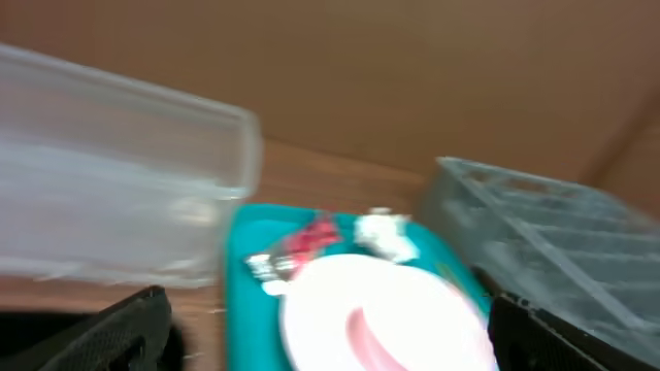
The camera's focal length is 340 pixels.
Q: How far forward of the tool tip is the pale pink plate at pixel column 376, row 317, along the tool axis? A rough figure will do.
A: 14 centimetres
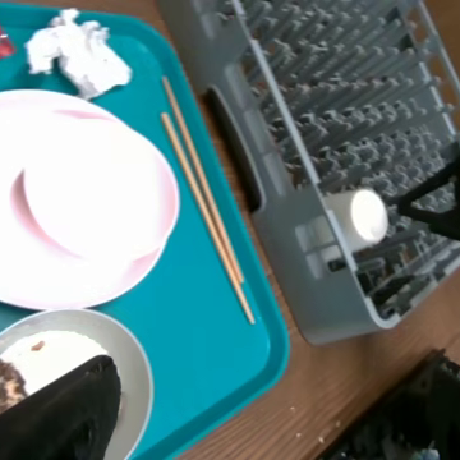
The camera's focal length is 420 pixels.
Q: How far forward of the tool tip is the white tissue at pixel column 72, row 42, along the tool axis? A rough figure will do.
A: 32 centimetres
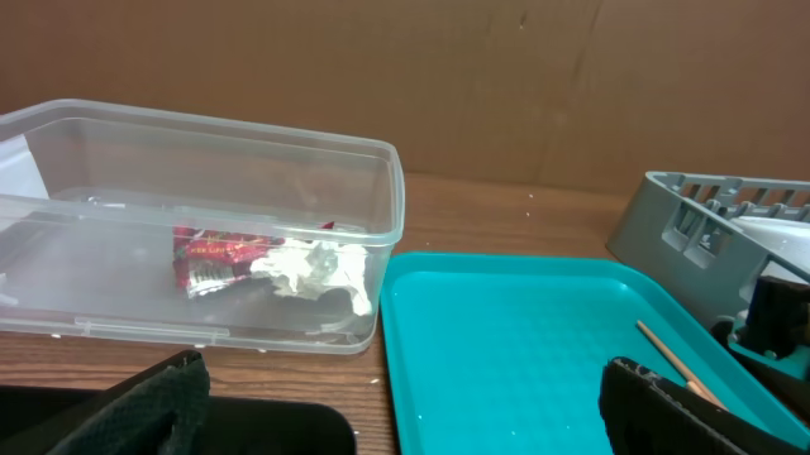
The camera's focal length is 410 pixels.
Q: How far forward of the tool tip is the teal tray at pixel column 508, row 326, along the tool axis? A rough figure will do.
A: 22 centimetres
